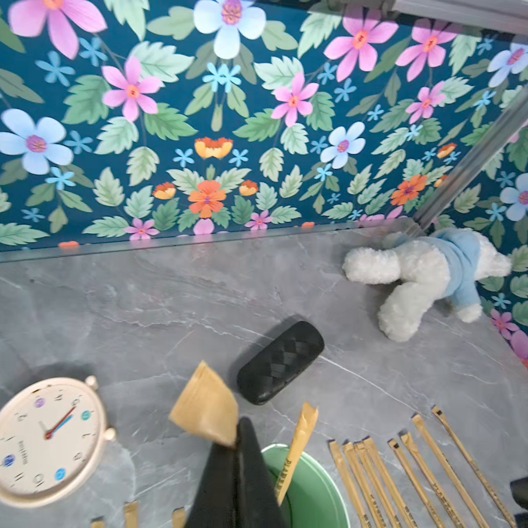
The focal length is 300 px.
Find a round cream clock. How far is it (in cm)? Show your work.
Position in the image: (49, 431)
Edges: (25, 389), (64, 496)
Size in the image = sqrt((64 - 25)^2 + (496 - 389)^2) = 114 px
Physical size ≈ 12.4 cm
Depth = focal length * physical size / size in the image = 300 * 12.4 / 114 = 32.6 cm
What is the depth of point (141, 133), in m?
0.431
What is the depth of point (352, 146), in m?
0.560
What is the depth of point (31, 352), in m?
0.415
